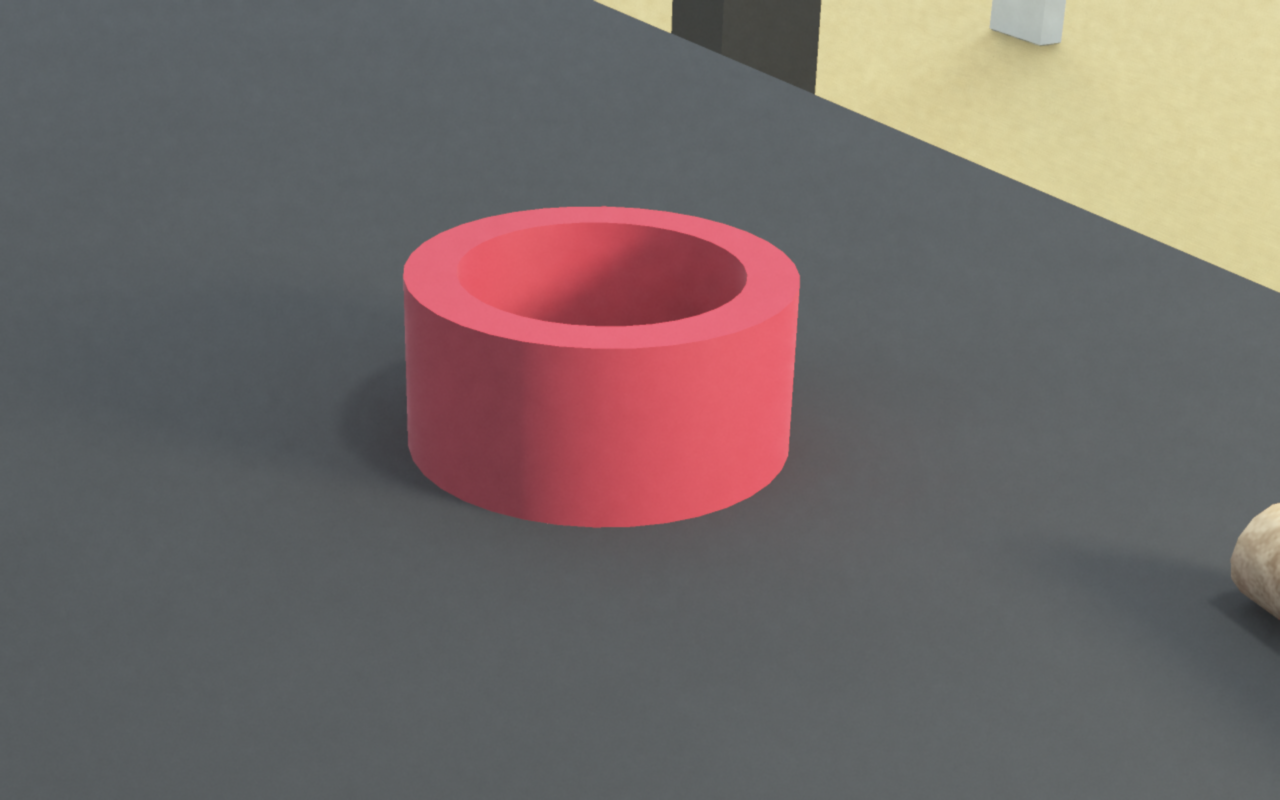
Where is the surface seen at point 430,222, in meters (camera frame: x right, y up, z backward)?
(-0.074, 0.063, -0.657)

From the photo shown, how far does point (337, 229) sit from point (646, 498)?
236 mm

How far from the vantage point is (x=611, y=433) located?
1.463 feet

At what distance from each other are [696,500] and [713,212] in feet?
0.770

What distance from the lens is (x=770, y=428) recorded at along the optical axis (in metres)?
0.473

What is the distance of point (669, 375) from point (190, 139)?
0.365 m

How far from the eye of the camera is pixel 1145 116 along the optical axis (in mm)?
3189

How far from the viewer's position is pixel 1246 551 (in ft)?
1.376

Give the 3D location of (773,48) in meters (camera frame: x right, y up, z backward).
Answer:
(0.143, 0.378, -1.986)

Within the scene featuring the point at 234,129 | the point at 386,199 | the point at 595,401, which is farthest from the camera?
the point at 234,129

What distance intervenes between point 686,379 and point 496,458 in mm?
52

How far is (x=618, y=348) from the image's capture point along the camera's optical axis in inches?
17.19

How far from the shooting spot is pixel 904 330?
0.578 m

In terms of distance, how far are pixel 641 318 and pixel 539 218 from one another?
0.134 feet

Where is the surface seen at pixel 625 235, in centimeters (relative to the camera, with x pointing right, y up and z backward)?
(-0.4, 4.6, -51.9)

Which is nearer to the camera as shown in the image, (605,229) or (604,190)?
(605,229)

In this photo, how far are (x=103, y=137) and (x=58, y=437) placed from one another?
27.7 cm

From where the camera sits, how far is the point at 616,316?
529 millimetres

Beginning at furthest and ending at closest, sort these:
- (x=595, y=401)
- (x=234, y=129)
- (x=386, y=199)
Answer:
(x=234, y=129) > (x=386, y=199) > (x=595, y=401)

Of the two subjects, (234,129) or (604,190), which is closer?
(604,190)

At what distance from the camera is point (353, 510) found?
1.513ft

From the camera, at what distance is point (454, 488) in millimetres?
469
